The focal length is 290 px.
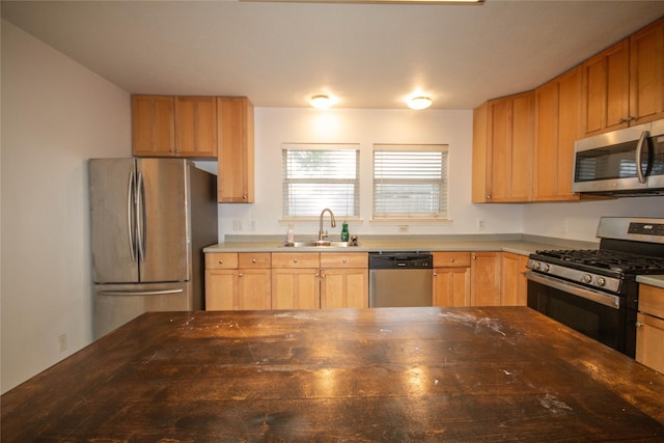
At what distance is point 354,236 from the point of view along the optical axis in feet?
10.9

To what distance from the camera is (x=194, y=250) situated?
2.63 m

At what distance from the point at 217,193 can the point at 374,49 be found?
2.12 metres

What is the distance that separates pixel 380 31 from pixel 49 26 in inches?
84.8

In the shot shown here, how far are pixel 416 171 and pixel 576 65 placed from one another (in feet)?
5.33

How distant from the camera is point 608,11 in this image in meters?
1.74

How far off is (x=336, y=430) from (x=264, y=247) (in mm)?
2446

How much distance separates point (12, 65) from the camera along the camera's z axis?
1838mm

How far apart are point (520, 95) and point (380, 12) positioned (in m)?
1.97

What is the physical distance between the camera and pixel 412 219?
3.44 metres

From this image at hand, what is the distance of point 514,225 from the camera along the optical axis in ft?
11.3

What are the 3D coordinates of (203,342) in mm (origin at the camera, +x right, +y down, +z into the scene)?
(-392, 371, 884)

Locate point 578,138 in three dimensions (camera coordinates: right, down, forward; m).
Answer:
(2.02, -0.68, 2.37)

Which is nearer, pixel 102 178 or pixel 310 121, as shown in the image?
pixel 102 178

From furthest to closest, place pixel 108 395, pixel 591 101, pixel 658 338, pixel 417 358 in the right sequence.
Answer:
pixel 591 101 > pixel 658 338 > pixel 417 358 > pixel 108 395

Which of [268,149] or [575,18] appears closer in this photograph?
[575,18]

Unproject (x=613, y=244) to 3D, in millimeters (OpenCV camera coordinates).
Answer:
(2218, 180, 2277)

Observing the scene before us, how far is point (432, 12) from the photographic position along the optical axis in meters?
1.74

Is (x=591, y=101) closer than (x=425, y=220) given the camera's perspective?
Yes

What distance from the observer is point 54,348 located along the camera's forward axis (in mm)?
2096

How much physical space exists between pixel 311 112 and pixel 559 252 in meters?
2.73

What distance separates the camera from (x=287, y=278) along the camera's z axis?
281 cm

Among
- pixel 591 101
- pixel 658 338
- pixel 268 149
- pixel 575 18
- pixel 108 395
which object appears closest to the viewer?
pixel 108 395
